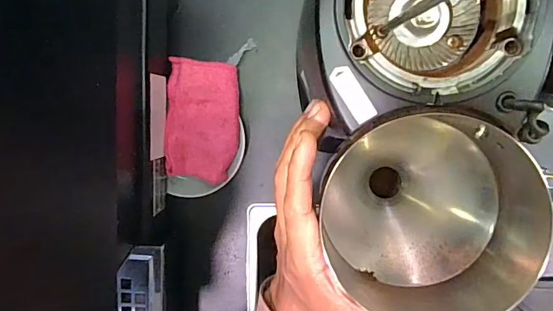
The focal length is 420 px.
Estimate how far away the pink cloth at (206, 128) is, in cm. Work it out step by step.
Opposite edges: (206, 61), (199, 179)
Physical span ≈ 13.6 cm
Span in the image = √((206 − 199)² + (179 − 61)²) = 118 px
Depth = focal length × physical span / span in the image = 420 × 13.6 / 118 = 48.4 cm
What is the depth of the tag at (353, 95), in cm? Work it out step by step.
Opposite edges: (335, 67), (368, 119)
Physical span ≈ 3.4 cm
Span in the image = √((368 − 335)² + (119 − 67)²) = 62 px
Depth = focal length × physical span / span in the image = 420 × 3.4 / 62 = 23.0 cm
